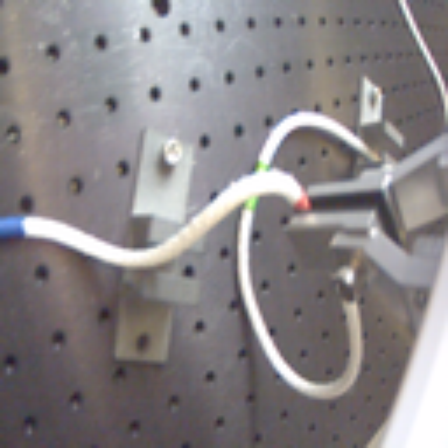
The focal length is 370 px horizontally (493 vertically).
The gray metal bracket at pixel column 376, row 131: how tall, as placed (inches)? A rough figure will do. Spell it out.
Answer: one inch
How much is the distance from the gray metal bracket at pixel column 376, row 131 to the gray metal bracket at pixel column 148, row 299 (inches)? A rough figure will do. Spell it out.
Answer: eight inches
